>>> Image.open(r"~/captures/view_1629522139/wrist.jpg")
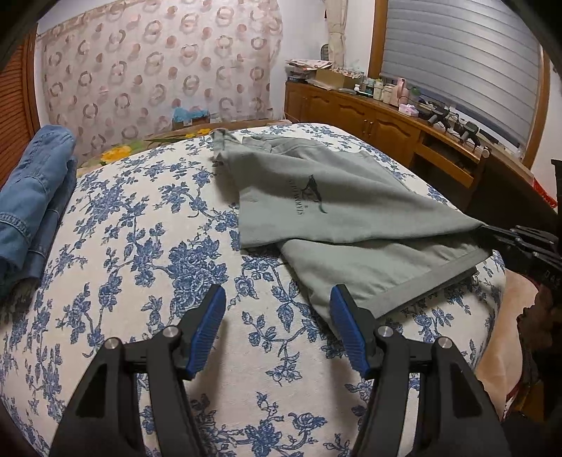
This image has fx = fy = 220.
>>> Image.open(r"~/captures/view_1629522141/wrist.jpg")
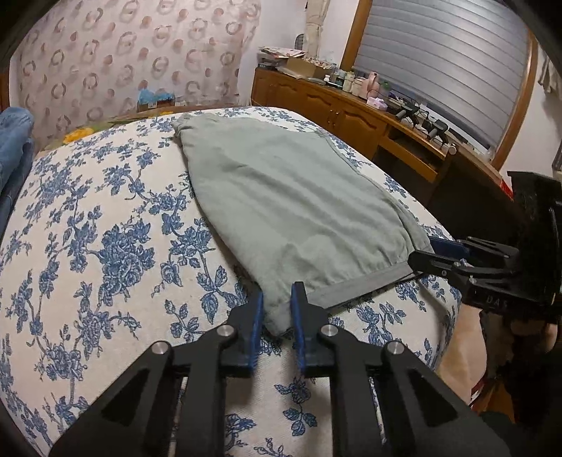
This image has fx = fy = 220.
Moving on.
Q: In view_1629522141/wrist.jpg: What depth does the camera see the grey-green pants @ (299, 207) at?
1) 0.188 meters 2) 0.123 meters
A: 1)
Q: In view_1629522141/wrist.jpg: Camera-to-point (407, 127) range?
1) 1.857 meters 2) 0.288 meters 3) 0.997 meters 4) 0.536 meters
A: 3)
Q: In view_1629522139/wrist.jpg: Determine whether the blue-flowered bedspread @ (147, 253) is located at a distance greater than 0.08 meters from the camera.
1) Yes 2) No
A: 1)
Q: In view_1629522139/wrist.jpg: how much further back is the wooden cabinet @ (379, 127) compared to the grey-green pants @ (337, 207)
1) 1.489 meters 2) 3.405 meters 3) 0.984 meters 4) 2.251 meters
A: 3)
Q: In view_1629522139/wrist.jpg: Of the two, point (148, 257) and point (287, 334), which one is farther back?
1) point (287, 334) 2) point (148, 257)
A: 2)
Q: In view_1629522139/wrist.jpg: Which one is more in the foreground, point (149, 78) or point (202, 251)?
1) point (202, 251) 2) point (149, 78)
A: 1)
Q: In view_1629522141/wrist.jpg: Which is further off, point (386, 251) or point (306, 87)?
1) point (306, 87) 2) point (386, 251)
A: 1)
